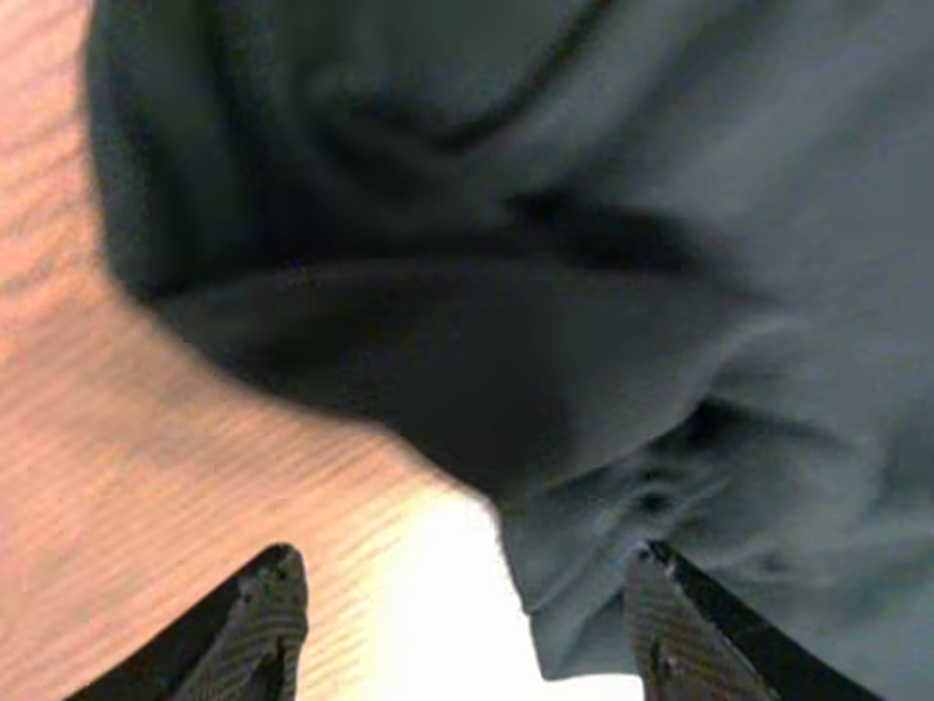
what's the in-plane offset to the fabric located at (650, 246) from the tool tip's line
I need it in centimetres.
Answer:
Right 4.7 cm and up 2.6 cm.
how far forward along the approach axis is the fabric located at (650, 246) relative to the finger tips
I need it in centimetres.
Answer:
8.3 cm.
